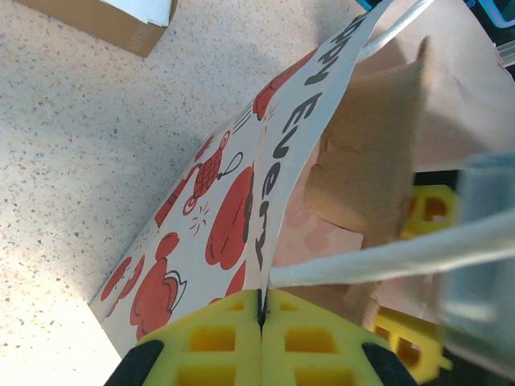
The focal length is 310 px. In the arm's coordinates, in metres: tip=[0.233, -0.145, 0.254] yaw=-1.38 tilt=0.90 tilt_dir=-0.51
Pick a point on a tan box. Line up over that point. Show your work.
Tan box: pixel (93, 16)
Where the gripper would land: (92, 265)
Offset right in the picture: about -0.026 m
Offset up in the picture: about 0.220 m
Picture right, in the arm's axes = (cos(yaw), sin(yaw)) = (cos(-1.38), sin(-1.38)) = (0.190, -0.982)
Picture up, in the arm's axes = (-sin(yaw), cos(yaw)) = (0.982, 0.190)
Move = offset right * picture right + offset up * picture up = -0.026 * (0.190, -0.982) + 0.220 * (0.982, 0.190) = (0.211, 0.067) m
New position = tip + move = (0.233, -0.145) + (0.211, 0.067) = (0.444, -0.078) m
Distance to move = sqrt(0.211^2 + 0.067^2) = 0.221 m
Lined up before the move (within 0.02 m)? 0.221 >= 0.02, so no
